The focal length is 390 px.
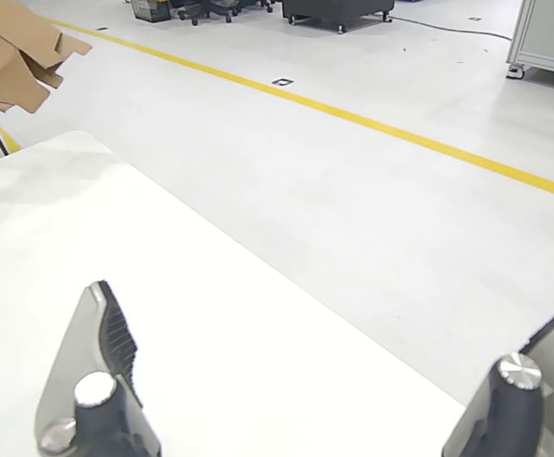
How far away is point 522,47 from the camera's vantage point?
7.142 ft

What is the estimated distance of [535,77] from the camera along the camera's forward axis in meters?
2.492

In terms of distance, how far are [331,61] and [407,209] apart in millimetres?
1665

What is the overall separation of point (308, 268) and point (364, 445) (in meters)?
0.992

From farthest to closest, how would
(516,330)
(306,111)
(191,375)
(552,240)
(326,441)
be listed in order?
1. (306,111)
2. (552,240)
3. (516,330)
4. (191,375)
5. (326,441)

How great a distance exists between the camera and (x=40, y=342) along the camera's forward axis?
1.303 feet

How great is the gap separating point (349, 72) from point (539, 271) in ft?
6.280

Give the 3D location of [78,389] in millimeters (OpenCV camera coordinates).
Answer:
(-43, 34, 84)

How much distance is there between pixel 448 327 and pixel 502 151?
118.4 centimetres

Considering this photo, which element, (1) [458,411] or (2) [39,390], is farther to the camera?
(2) [39,390]

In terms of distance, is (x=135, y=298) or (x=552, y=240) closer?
(x=135, y=298)

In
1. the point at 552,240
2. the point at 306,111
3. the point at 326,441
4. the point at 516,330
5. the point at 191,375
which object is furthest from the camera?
the point at 306,111

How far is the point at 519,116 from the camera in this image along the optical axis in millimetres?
2071

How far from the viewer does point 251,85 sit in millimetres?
2492

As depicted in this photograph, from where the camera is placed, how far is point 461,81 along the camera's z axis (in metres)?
2.455

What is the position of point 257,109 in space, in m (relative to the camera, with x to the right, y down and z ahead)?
(-0.110, -0.691, 2.271)

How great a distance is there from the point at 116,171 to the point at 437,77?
8.147 feet

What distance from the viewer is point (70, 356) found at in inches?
3.83

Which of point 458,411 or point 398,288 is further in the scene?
point 398,288

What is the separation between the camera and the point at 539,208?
4.709 feet

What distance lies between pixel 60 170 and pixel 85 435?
0.642m

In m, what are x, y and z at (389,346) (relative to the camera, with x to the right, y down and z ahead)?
(0.309, 0.325, 1.023)

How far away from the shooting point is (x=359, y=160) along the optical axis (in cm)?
179.0
